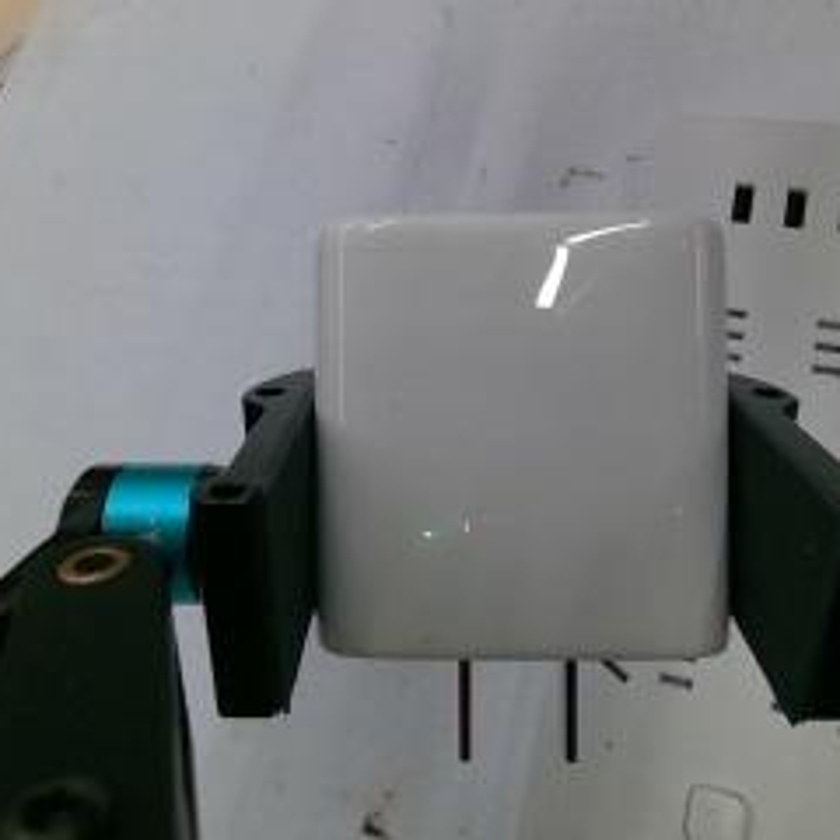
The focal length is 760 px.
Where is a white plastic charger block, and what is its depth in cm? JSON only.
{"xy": [523, 376], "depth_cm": 8.5}
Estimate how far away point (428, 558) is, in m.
0.086
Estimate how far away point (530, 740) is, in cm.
20.6
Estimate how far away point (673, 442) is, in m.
0.085
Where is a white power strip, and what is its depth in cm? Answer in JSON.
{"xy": [838, 201], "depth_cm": 20.7}
